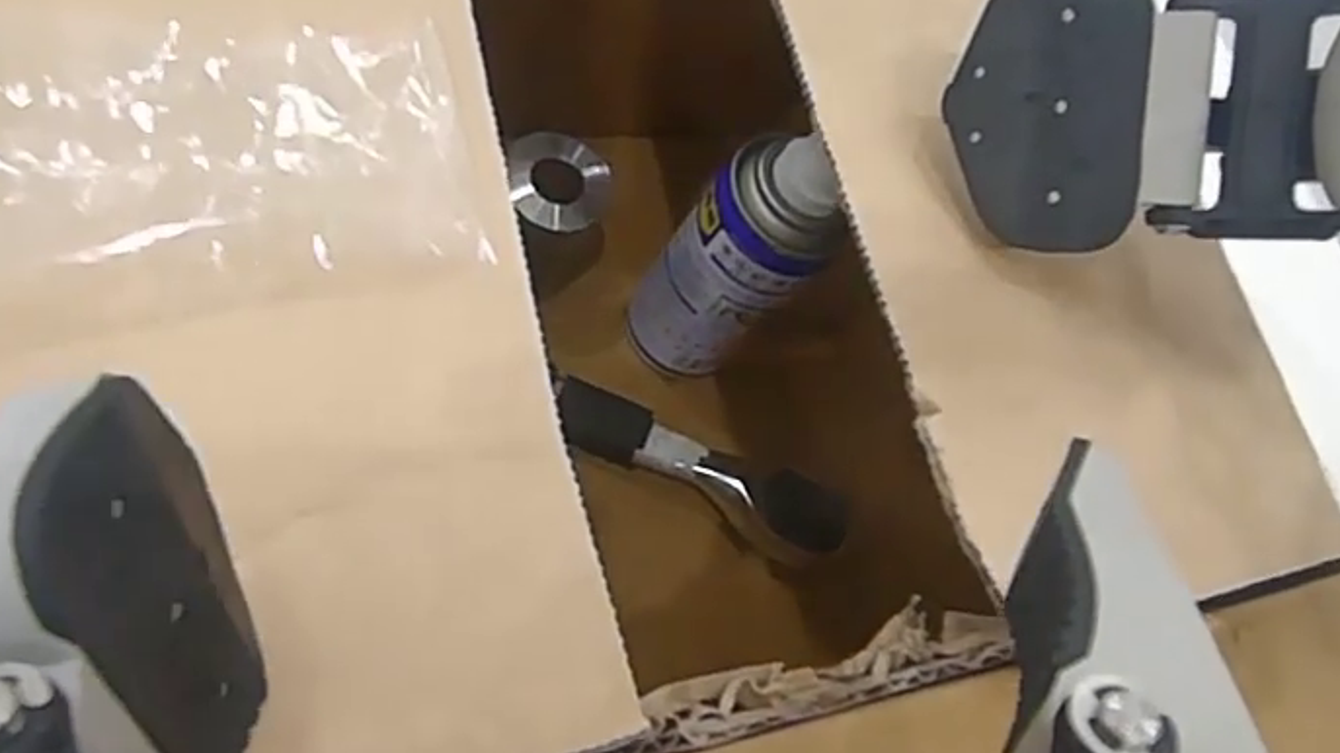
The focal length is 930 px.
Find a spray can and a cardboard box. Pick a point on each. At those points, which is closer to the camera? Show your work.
Spray can: pixel (763, 229), depth ≈ 26.6 cm
Cardboard box: pixel (155, 36), depth ≈ 15.7 cm
Depths: 15.7 < 26.6
Closer: cardboard box
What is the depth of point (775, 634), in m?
0.320
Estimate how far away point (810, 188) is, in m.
0.257
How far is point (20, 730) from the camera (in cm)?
7.2
